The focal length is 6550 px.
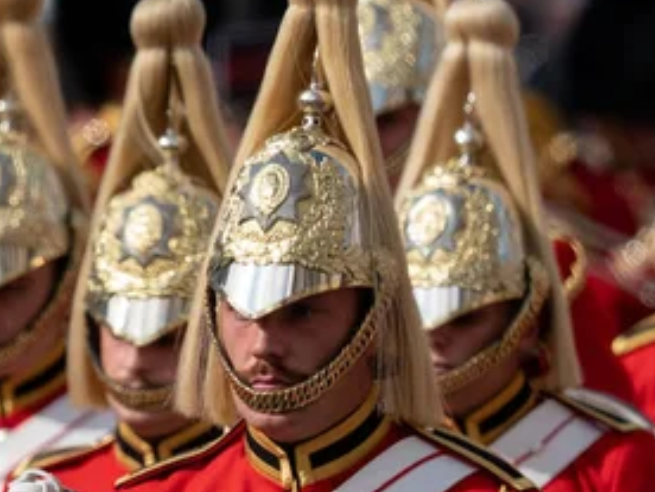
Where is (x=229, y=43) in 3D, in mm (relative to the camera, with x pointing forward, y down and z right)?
(19145, -589, -288)

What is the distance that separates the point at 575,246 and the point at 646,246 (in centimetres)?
389

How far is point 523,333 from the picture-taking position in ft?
38.4

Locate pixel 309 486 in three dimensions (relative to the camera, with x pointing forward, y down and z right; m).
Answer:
(9.89, 0.36, -0.03)

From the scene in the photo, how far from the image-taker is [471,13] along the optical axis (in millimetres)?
11985

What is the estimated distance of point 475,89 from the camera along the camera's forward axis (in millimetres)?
12031

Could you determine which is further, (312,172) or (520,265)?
(520,265)

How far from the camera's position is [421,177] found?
12094 millimetres

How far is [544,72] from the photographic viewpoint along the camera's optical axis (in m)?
27.4

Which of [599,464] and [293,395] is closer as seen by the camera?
[293,395]

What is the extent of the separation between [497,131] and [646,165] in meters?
11.6

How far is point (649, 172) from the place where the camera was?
2342 centimetres

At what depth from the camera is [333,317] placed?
31.7 feet

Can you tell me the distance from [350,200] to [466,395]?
2.07 meters

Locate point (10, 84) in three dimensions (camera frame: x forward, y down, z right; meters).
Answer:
(12.87, -0.32, -0.62)

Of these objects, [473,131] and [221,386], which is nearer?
[221,386]

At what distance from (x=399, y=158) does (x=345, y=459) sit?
12.7 feet

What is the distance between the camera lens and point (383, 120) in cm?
1379

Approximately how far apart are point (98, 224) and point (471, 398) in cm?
75

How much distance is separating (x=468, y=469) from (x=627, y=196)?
12.8 meters

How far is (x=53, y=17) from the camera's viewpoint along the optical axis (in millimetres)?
20116
